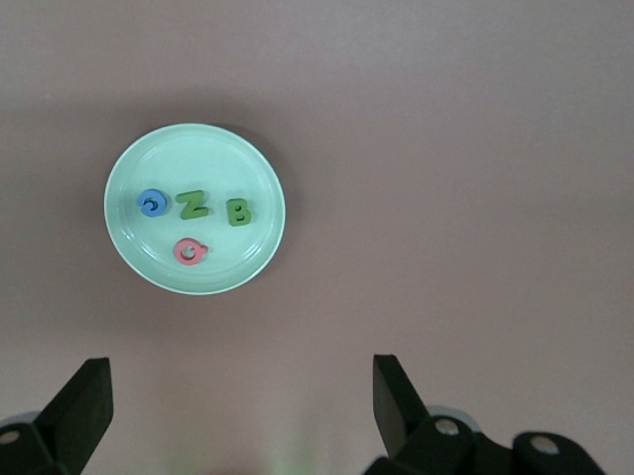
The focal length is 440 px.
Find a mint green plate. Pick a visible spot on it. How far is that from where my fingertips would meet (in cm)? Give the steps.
Where the fingertips would meet: at (242, 363), depth ≈ 16.4 cm
Mint green plate: at (179, 159), depth ≈ 48.9 cm
Forward = object depth - fingertip depth = 48.9 - 16.4 = 32.5 cm
Right of the fingertips ≈ -9.1 cm
Down from the fingertips ≈ -10.7 cm
Total distance = √(forward² + right² + down²) = √(32.5² + (-9.1)² + (-10.7)²) = 35.4 cm
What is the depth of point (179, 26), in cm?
45.2
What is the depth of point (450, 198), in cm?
50.6
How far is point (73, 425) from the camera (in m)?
0.120
